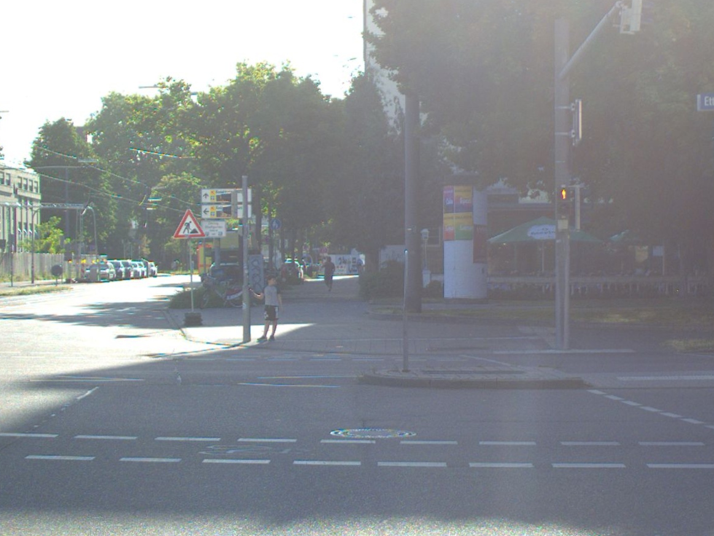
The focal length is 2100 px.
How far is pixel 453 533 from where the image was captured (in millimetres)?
12487

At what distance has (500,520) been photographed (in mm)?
12994

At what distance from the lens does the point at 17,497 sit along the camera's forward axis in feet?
45.8

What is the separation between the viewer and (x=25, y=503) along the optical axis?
13.5m

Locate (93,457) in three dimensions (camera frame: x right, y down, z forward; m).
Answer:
(-2.07, 1.48, 16.56)

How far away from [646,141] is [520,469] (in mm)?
29117

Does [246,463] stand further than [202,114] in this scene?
No

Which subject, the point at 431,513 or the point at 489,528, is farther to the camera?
the point at 431,513

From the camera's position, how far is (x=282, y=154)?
76887 mm

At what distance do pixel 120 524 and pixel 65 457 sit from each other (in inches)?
153

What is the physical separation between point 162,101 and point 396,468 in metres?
63.7

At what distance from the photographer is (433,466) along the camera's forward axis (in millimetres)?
16404

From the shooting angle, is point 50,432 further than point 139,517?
Yes

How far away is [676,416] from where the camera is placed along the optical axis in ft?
67.9

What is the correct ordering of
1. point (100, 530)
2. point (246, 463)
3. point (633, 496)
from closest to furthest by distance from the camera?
point (100, 530) < point (633, 496) < point (246, 463)

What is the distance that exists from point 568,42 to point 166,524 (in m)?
34.3

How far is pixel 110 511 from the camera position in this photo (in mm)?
13273

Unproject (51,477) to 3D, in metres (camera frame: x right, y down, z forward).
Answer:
(-2.21, 1.50, 15.21)

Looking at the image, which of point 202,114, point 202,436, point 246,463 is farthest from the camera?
point 202,114

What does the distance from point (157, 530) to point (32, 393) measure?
1159cm

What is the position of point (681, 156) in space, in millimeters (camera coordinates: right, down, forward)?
(7364, -2516, 47675)

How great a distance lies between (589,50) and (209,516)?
3335 cm

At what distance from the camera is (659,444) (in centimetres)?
1828
